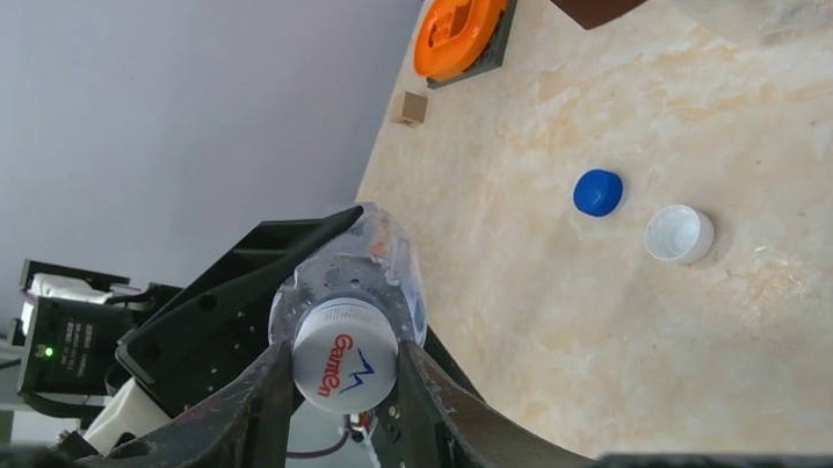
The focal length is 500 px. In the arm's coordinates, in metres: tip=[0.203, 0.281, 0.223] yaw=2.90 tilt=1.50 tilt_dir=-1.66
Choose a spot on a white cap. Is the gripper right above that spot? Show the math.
White cap: pixel (343, 368)
Spot straight below the gripper: (755, 428)
Gap right in the image ≈ -0.001 m
Gap up in the image ≈ -0.006 m (measured in the arm's xy plane; from this camera angle, the point appears above the landing spot)
Image right, in the arm's axes = (cos(yaw), sin(yaw)) = (cos(2.90), sin(2.90)) = (-0.971, 0.239)
Image up, in the arm's axes = (-sin(yaw), cos(yaw)) = (-0.239, -0.971)
Move = gap right * image right + gap up * image up = -0.001 * (-0.971, 0.239) + (-0.006) * (-0.239, -0.971) = (0.002, 0.006) m
New position = tip + move = (0.203, 0.281) + (0.002, 0.006) = (0.205, 0.287) m
Distance to move = sqrt(0.002^2 + 0.006^2) = 0.006 m
Lined up (within 0.02 m)? 0.006 < 0.02, so yes
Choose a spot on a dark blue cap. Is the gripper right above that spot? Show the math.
Dark blue cap: pixel (598, 192)
Spot straight below the gripper: (755, 428)
Gap right in the image ≈ -0.028 m
Gap up in the image ≈ 0.155 m
Image right, in the arm's axes = (cos(yaw), sin(yaw)) = (cos(2.90), sin(2.90)) = (-0.971, 0.239)
Image up, in the arm's axes = (-sin(yaw), cos(yaw)) = (-0.239, -0.971)
Move = gap right * image right + gap up * image up = -0.028 * (-0.971, 0.239) + 0.155 * (-0.239, -0.971) = (-0.010, -0.157) m
New position = tip + move = (0.203, 0.281) + (-0.010, -0.157) = (0.193, 0.124) m
Distance to move = sqrt((-0.010)^2 + (-0.157)^2) = 0.157 m
Lined up (within 0.02 m)? 0.157 >= 0.02, so no
